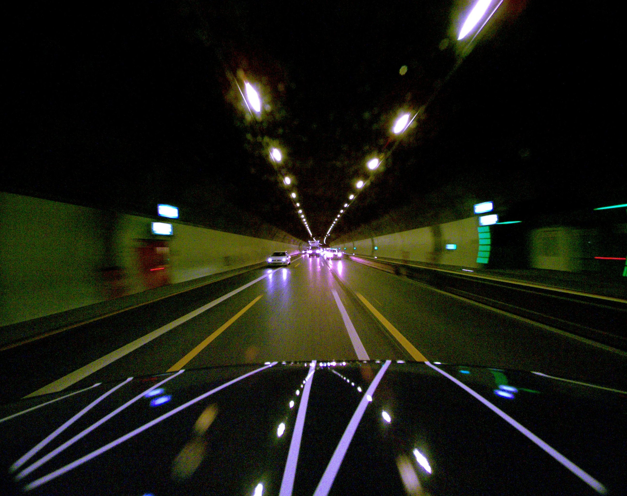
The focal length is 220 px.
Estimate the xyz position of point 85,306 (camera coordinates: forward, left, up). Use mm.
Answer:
(6585, 6842, -1667)

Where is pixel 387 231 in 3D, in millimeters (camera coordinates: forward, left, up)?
(28542, -9467, 2469)

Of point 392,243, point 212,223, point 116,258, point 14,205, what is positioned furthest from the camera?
point 392,243

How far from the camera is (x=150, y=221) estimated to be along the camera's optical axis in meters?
9.18

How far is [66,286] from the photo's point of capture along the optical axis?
6254mm

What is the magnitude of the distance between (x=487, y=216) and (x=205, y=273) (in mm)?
16424

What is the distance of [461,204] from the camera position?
1336 cm

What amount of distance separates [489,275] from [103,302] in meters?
16.1

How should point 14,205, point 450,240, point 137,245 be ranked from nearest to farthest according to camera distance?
point 14,205 → point 137,245 → point 450,240

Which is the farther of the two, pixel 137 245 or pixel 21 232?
pixel 137 245

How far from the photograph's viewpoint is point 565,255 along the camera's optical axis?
9481mm

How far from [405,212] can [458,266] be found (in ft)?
24.7

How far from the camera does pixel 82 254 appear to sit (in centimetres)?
671

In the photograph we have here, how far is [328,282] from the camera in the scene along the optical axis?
10.8 metres

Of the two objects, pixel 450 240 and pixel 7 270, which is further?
pixel 450 240

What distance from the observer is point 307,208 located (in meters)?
33.8

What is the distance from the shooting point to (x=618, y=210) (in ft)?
22.7

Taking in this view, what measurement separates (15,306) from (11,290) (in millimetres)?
407

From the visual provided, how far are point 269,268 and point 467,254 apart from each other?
1515cm

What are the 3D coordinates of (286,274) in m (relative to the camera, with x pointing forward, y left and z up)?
(14.80, 1.92, -1.61)

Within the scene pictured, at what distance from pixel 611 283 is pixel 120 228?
1734 cm

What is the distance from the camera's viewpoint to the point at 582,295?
6688mm

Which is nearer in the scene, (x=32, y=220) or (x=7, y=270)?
(x=7, y=270)
